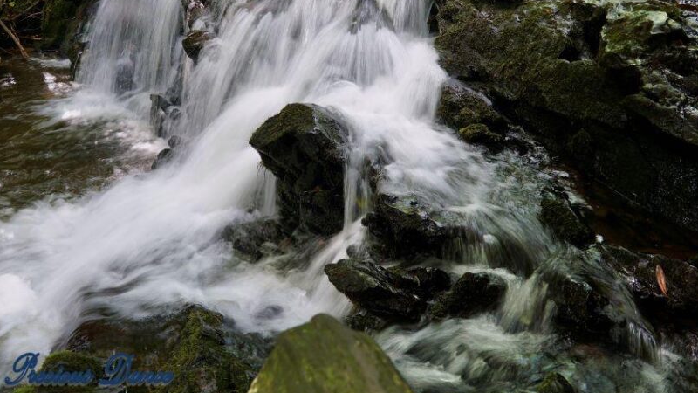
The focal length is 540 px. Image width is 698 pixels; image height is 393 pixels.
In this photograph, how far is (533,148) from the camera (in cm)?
522

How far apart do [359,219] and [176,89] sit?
4.90 meters

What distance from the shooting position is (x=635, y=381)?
322 centimetres

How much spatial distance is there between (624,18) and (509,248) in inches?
93.2

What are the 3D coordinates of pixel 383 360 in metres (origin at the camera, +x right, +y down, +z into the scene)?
(0.11, 0.52, 1.74)

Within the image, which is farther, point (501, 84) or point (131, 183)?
point (131, 183)

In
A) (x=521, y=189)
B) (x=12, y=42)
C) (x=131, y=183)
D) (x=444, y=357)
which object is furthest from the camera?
(x=12, y=42)

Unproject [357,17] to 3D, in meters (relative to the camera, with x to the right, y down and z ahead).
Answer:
(0.11, -2.31, 6.89)

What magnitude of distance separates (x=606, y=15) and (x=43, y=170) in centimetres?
662

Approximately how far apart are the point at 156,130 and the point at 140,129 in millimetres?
379

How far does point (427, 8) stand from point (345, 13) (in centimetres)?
113

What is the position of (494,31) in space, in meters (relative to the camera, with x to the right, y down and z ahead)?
(1.55, -1.75, 5.68)

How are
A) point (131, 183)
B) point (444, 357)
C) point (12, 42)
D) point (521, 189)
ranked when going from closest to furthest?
point (444, 357) < point (521, 189) < point (131, 183) < point (12, 42)

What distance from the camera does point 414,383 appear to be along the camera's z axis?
3.36 meters

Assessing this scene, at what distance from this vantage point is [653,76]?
173 inches

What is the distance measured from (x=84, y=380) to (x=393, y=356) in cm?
188

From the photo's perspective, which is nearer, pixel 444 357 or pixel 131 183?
pixel 444 357

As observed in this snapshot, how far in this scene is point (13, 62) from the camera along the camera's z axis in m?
10.2

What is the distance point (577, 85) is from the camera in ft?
16.1

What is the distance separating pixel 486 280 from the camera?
3869 mm

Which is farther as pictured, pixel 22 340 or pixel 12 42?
pixel 12 42

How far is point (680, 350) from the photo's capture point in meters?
3.41

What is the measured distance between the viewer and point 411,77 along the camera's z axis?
6.04 m
